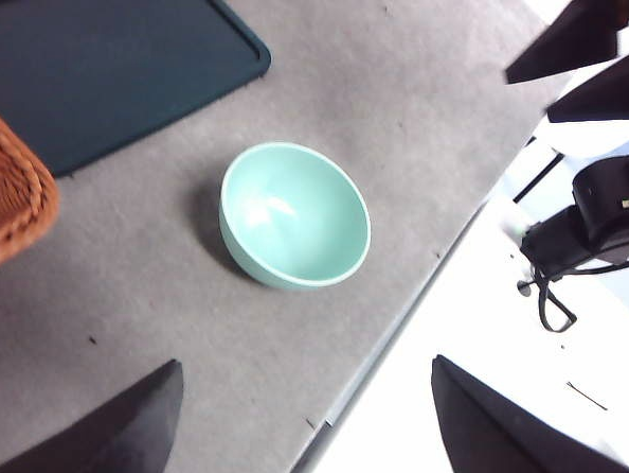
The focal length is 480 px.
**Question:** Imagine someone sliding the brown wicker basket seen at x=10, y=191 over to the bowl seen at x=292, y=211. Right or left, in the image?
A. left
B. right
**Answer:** B.

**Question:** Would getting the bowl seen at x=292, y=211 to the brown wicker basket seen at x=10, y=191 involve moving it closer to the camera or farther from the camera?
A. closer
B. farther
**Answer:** A.

